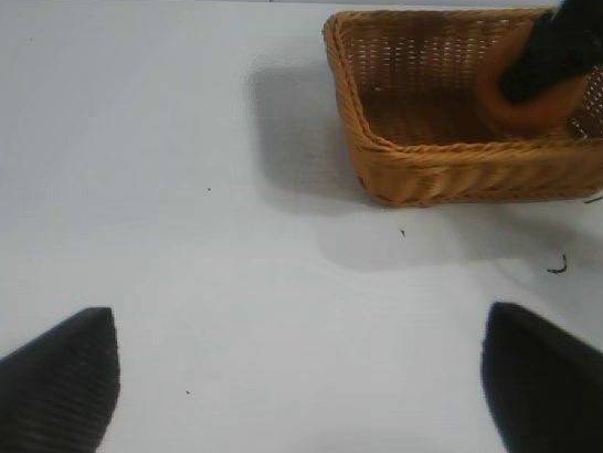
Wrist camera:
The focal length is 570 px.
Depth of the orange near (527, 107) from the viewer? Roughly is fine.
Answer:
Roughly 46 centimeters.
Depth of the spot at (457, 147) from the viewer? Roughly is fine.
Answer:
Roughly 40 centimeters.
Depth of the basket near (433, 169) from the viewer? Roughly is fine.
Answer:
Roughly 41 centimeters.
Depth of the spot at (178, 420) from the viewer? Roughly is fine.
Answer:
Roughly 35 centimeters.
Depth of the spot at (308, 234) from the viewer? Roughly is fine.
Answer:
Roughly 45 centimeters.
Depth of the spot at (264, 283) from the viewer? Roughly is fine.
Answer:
Roughly 42 centimeters.
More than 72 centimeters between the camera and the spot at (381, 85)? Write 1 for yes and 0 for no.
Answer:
0
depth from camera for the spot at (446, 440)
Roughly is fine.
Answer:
Estimated at 36 centimeters.
